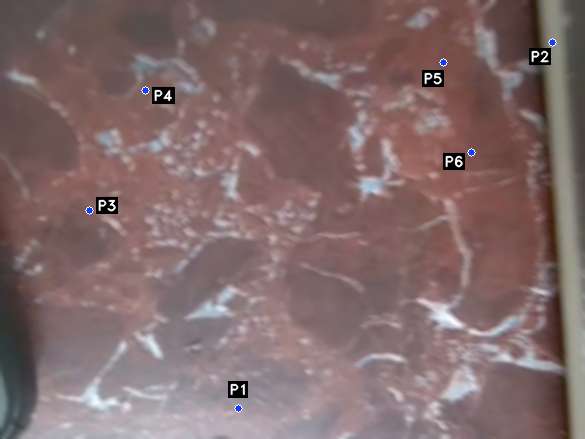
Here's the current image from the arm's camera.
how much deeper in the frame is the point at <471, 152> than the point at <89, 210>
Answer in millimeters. Around 40 mm.
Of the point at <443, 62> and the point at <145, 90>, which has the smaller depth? The point at <145, 90>.
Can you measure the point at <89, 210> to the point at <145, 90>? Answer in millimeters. Around 36 mm.
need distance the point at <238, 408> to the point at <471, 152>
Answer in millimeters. Around 108 mm.
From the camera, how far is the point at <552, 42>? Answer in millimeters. Around 200 mm.
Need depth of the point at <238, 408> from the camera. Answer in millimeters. Around 189 mm.
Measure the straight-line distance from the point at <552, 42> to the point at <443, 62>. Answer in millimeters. Around 34 mm.
